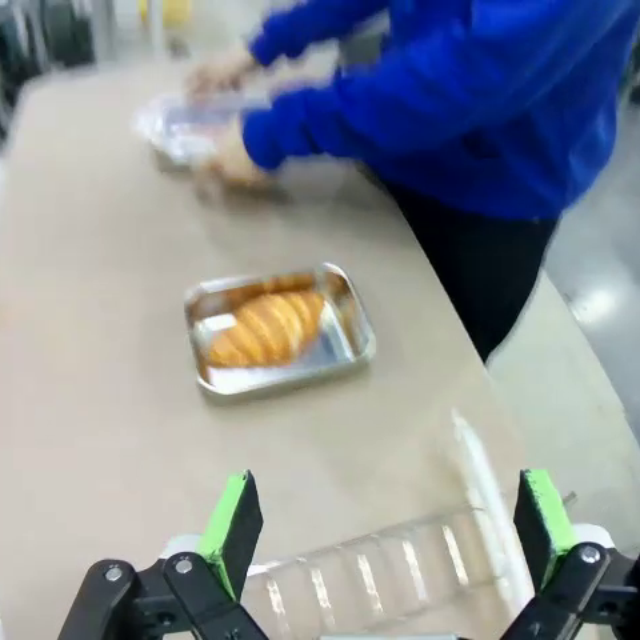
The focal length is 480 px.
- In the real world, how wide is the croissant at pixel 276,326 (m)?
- 0.076 m
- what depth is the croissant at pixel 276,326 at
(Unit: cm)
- 49.7 cm
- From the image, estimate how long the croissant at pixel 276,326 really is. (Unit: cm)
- 11.4 cm
